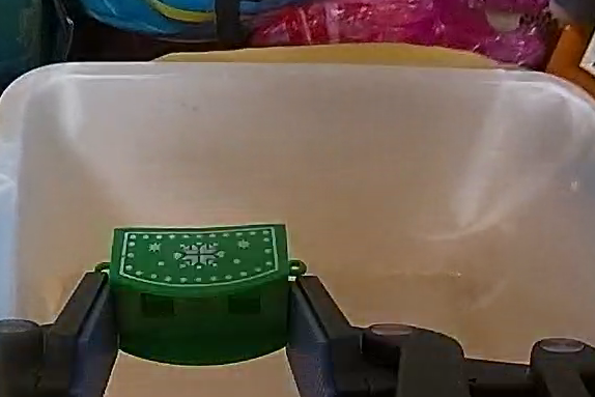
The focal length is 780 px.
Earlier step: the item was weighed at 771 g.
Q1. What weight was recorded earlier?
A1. 771 g

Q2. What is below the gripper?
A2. A pale, translucent plastic bin is below it.

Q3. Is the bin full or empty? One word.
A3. Empty

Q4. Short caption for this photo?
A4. Gripper holding a decorated item over a bin

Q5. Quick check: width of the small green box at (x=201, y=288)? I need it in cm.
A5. 3.2 cm

